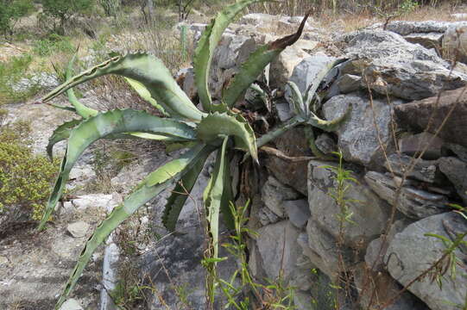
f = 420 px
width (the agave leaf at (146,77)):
0.12 meters
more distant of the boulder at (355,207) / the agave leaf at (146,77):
the agave leaf
